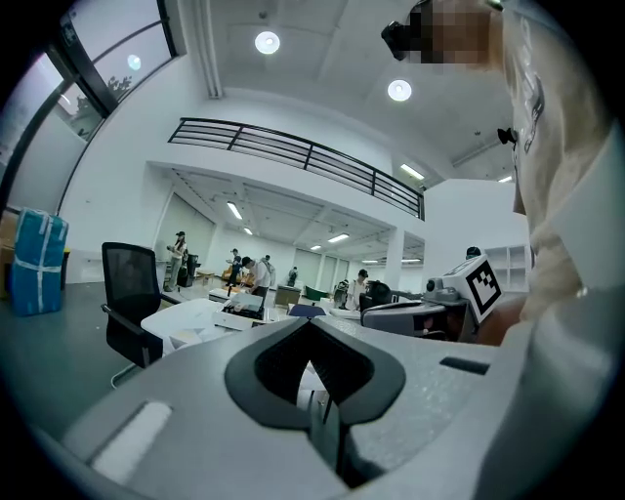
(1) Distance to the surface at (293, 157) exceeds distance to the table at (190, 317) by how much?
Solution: around 2.06 m
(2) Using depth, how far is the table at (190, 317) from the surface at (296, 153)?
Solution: around 2.98 m
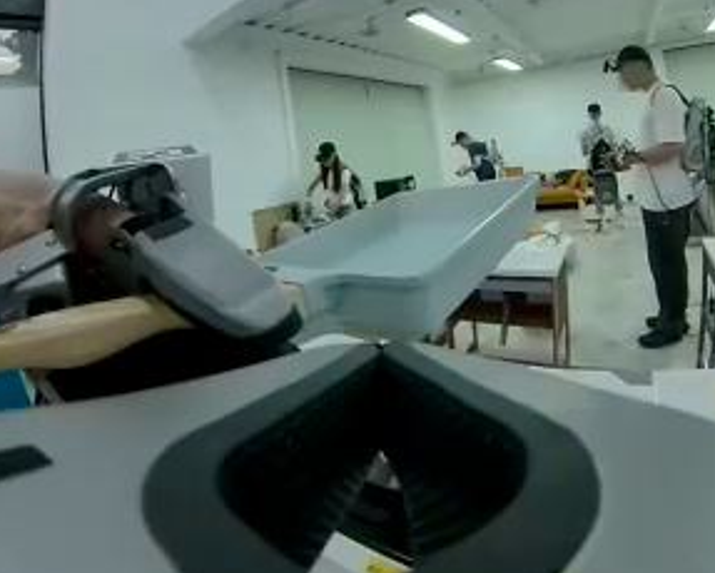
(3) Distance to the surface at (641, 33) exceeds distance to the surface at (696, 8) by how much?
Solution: around 0.94 m
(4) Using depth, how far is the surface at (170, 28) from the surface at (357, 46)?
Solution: around 2.50 m
